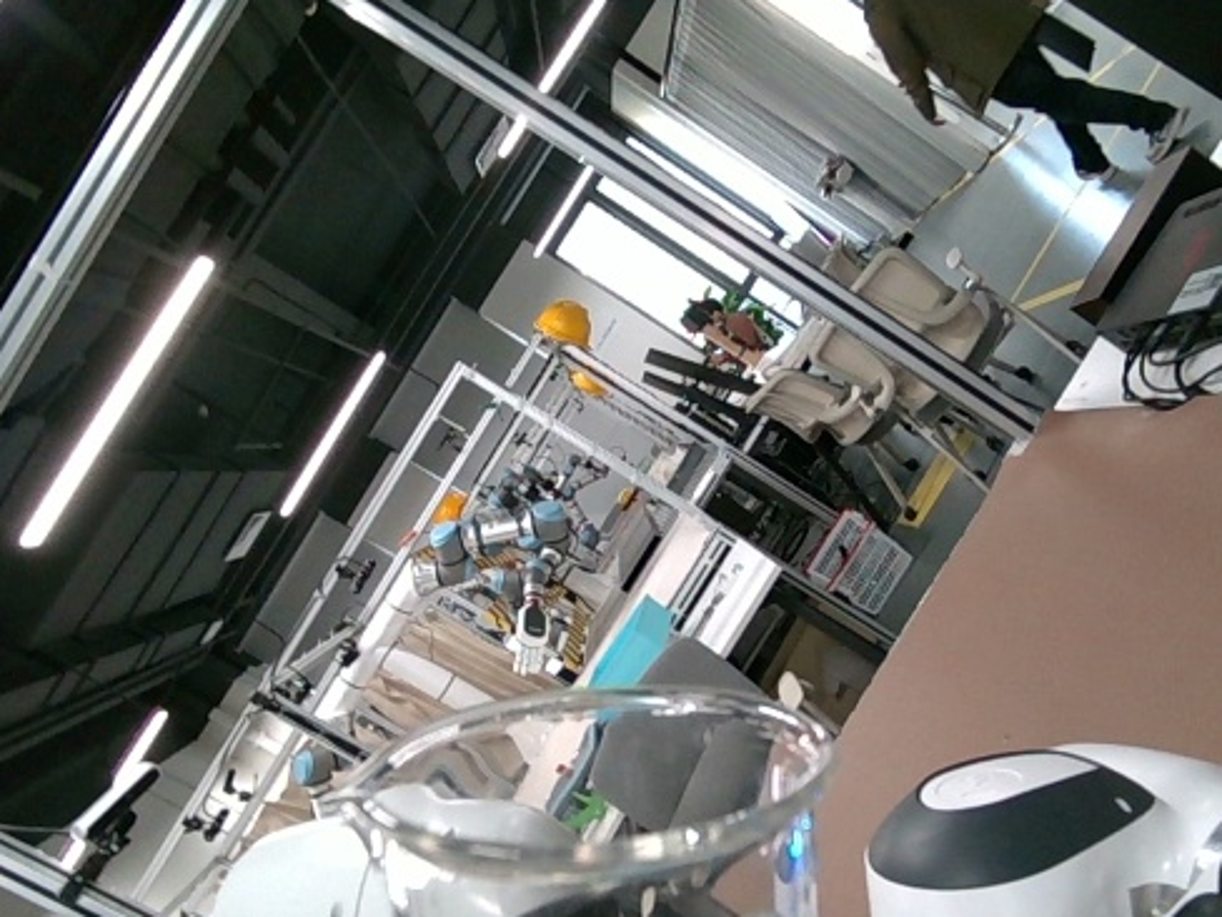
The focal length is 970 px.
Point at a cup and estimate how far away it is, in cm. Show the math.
Position in the image: (594, 855)
Edges: (394, 910), (815, 910)
Apparent span = 815 − 394 = 421 px
Actual span ≈ 4.5 cm
Depth = focal length × actual span ÷ apparent span = 970 × 4.5 ÷ 421 = 10.4 cm
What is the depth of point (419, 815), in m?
0.115
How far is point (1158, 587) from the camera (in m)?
0.843
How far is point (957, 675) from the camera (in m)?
1.096
